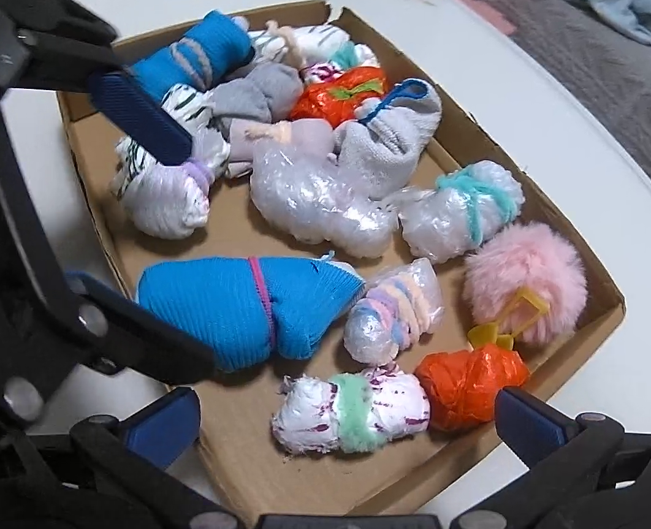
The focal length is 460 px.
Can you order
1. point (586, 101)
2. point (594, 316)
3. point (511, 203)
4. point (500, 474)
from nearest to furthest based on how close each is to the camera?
1. point (500, 474)
2. point (594, 316)
3. point (511, 203)
4. point (586, 101)

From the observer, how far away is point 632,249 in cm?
32.1

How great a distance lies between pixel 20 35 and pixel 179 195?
13.0cm

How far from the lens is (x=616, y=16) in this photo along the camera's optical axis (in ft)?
2.759

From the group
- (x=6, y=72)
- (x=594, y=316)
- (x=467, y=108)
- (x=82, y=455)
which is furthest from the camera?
(x=467, y=108)

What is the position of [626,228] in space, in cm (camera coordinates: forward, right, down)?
(33.3, 26.1, -3.5)

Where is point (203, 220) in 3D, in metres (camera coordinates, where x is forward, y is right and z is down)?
(0.239, -0.066, -0.024)

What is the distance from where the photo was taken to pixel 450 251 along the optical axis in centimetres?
25.4

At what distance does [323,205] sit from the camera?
24.4 cm

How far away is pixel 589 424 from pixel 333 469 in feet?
0.473

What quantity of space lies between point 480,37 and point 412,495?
48.7 cm

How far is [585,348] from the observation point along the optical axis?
0.206 m

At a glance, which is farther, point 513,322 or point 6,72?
point 513,322

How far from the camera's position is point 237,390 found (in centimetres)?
21.5

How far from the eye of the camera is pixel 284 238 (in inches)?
10.32

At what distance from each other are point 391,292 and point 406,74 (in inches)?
7.13

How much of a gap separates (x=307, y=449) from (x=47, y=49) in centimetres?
19.5

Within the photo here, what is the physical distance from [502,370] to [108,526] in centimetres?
18.4

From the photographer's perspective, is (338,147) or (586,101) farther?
(586,101)

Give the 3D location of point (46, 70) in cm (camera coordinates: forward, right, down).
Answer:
(12.9, -10.0, -7.0)

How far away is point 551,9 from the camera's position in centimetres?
93.8

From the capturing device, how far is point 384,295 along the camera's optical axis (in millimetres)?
222

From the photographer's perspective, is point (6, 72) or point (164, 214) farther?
point (164, 214)
